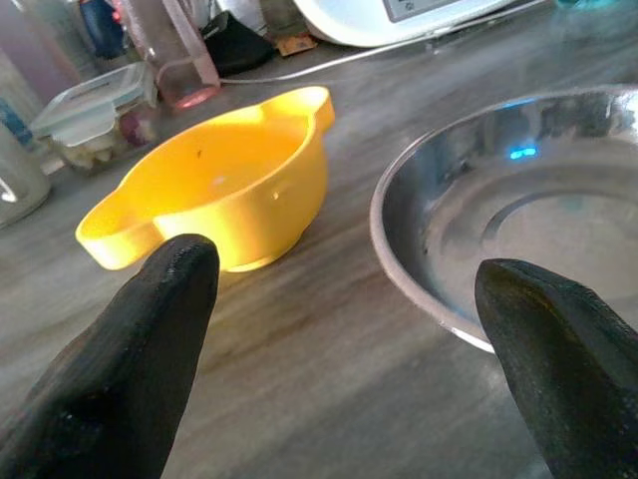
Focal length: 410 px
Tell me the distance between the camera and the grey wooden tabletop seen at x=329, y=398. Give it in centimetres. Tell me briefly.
14.0 cm or so.
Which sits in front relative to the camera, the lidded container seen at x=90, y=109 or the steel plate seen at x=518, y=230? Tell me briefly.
The steel plate is closest.
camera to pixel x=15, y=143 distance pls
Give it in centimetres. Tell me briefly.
34.9 cm, roughly.
